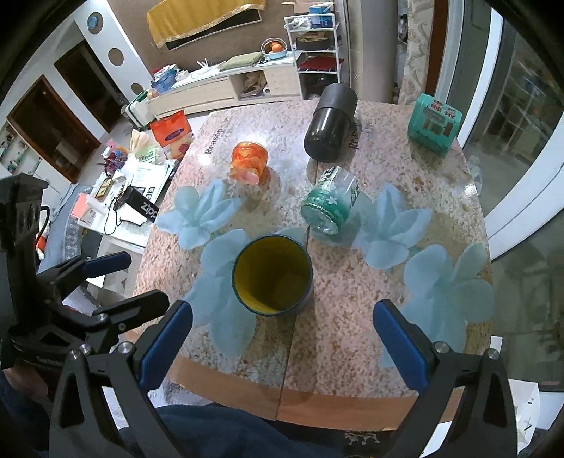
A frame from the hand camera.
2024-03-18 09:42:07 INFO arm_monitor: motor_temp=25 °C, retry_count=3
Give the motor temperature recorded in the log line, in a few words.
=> 25 °C
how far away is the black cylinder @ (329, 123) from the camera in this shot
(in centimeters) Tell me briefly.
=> The black cylinder @ (329, 123) has a depth from the camera of 32.2 centimetres.
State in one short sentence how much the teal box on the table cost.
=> I can't tell the teal box's price from the photo.
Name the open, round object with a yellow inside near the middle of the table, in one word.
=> Cup
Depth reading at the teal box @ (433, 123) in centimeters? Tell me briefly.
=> Relative to the camera, the teal box @ (433, 123) sits at a depth of 27.3 centimetres.
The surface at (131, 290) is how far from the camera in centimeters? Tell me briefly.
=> The z-distance from the camera to the surface at (131, 290) is 119.9 centimetres.
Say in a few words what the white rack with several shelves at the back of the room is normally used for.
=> Storing household items
